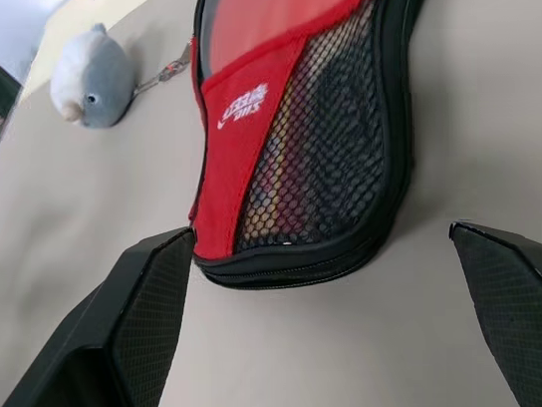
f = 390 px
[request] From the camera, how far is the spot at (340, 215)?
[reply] Around 147 millimeters.
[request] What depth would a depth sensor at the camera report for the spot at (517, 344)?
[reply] Around 76 millimeters.
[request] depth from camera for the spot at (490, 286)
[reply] Around 85 millimeters.
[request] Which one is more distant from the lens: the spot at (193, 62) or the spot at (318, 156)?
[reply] The spot at (193, 62).
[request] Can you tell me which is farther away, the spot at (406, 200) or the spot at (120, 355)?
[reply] The spot at (406, 200).
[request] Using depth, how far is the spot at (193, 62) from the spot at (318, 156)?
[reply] Around 145 millimeters.
